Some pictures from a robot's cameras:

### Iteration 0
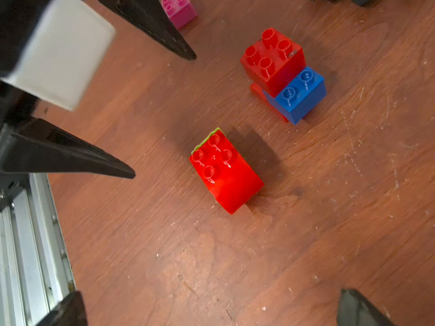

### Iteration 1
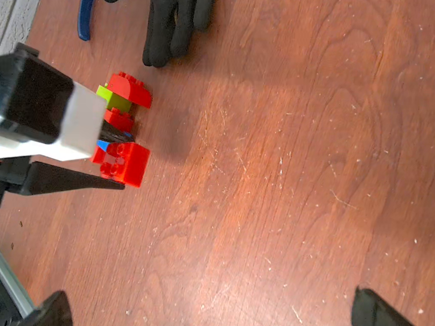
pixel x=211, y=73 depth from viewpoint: 11 inches
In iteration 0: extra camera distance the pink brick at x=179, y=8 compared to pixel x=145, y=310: 3 inches
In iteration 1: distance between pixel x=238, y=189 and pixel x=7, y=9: 28 inches
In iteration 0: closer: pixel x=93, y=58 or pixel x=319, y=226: Pixel x=93, y=58
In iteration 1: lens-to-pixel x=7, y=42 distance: 25 inches
